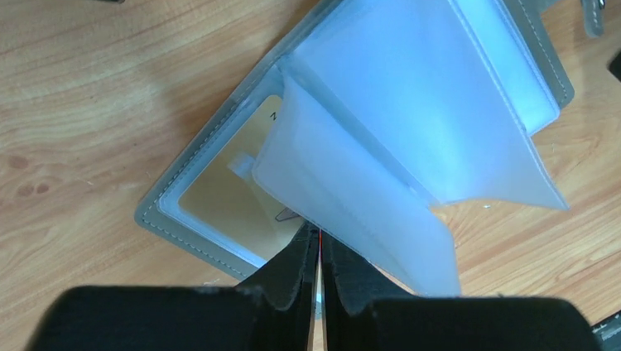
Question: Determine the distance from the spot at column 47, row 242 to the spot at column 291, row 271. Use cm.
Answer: 10.7cm

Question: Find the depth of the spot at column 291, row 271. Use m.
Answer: I'd estimate 0.087m.

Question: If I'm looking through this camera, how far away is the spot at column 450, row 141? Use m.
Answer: I'd say 0.150m.

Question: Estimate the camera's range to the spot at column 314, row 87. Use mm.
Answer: It's about 136mm away.

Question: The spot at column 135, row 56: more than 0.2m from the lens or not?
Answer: No

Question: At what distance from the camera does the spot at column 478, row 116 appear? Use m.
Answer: 0.146m from the camera.

